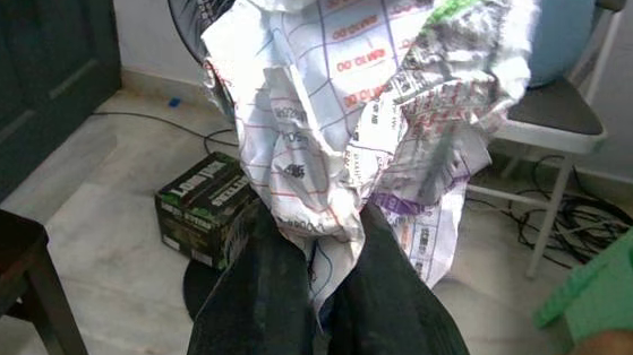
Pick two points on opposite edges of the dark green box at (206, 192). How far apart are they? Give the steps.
Real span ≈ 25.8 cm
Opposite edges: (180, 251), (224, 153)
Apparent span = √((224 − 180)² + (251 − 153)²) = 107 px
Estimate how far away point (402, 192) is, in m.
0.099
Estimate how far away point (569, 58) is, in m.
0.973
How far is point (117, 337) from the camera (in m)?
0.901
